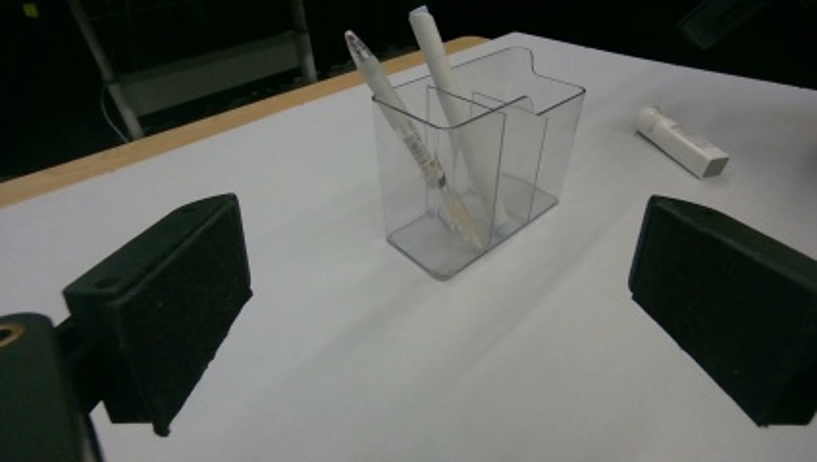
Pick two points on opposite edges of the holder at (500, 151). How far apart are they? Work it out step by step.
Physical size ≈ 13.2 cm
Edge pixels: (382, 196), (575, 129)
Size in the image = sqrt((575 - 382)^2 + (196 - 129)^2) = 204 px
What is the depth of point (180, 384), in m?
0.070
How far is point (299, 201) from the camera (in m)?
0.329
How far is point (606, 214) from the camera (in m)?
0.300
